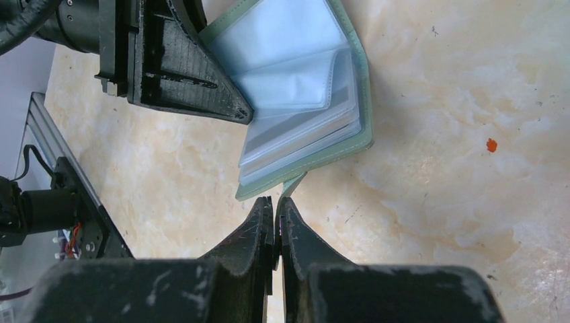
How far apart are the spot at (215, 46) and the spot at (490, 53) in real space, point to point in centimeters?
17.5cm
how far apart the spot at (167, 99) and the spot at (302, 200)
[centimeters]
12.7cm
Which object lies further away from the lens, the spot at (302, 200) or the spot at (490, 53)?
the spot at (302, 200)
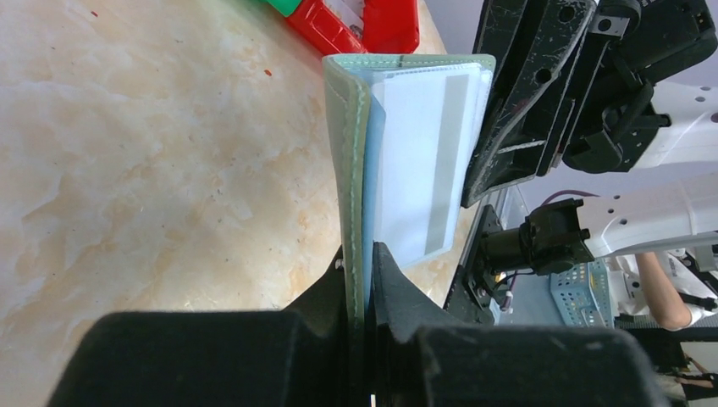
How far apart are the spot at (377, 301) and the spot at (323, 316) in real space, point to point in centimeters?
1.5cm
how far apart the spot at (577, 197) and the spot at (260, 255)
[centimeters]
75.8cm
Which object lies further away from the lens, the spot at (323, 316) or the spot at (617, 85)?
the spot at (617, 85)
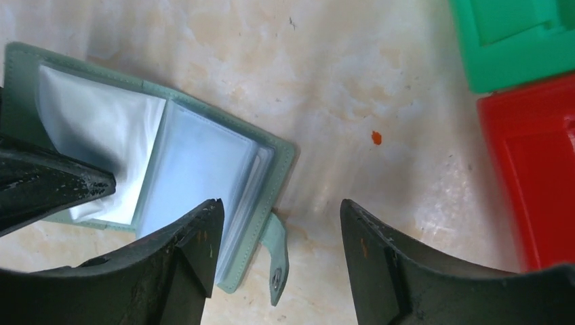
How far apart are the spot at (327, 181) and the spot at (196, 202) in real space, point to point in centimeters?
8.2cm
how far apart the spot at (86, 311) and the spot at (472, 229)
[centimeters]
15.5cm
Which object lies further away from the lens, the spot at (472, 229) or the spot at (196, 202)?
the spot at (196, 202)
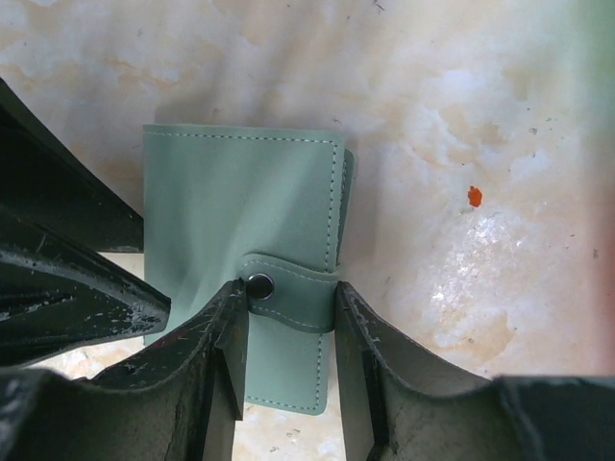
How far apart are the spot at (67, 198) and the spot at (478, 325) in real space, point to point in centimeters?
15.3cm
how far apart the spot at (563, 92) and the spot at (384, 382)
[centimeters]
12.0cm
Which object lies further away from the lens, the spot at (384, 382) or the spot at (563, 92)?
the spot at (563, 92)
